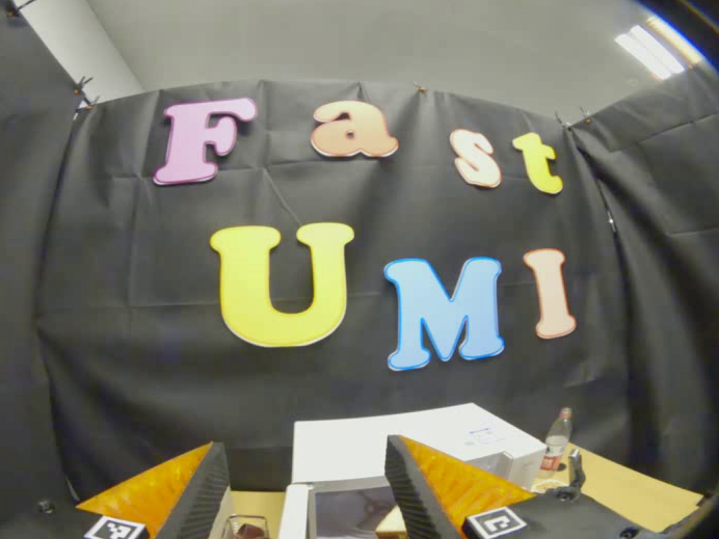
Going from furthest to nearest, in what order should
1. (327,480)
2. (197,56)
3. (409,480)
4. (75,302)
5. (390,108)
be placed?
1. (197,56)
2. (390,108)
3. (75,302)
4. (327,480)
5. (409,480)

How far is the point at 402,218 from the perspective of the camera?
90.0cm

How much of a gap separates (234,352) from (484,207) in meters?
0.851

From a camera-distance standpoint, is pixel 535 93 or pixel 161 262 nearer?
pixel 161 262

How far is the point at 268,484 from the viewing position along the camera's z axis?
0.658 m

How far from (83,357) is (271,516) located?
2.105ft

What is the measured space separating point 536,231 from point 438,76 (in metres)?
1.886

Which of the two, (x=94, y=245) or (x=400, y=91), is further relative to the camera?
(x=400, y=91)

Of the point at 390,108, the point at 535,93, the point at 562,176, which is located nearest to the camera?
the point at 390,108

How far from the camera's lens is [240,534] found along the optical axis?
0.383 meters

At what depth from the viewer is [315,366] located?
75.6 centimetres

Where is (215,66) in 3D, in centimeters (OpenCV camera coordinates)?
(-94.4, -174.0, 184.8)

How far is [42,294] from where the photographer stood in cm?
56.6

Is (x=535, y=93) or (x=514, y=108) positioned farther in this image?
(x=535, y=93)

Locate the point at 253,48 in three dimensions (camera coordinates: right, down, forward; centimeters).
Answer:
(-63.2, -180.7, 176.3)

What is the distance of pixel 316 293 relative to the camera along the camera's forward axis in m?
0.792

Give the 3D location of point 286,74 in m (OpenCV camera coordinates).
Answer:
(-0.454, -1.675, 2.042)

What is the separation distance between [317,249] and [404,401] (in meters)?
0.502

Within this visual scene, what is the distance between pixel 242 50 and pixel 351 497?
2.738 m

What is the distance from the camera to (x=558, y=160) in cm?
110.1

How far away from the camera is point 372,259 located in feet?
2.825

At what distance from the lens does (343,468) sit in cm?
43.2

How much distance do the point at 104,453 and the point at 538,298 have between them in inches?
54.34
